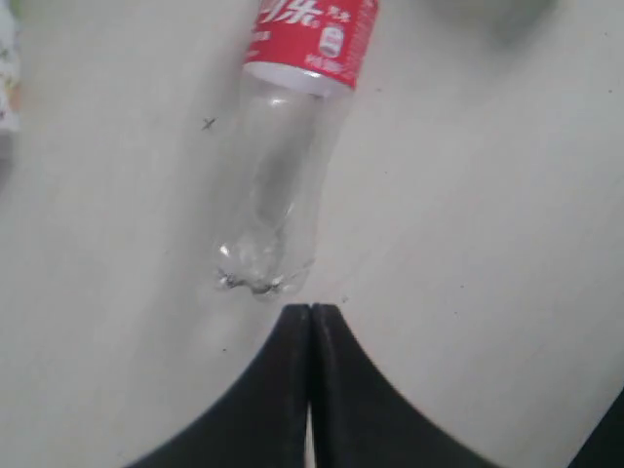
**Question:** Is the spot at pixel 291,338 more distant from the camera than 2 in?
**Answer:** yes

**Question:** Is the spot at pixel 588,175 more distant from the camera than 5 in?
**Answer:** yes

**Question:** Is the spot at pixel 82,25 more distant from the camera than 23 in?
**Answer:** no

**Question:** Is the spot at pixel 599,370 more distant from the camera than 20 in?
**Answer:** no

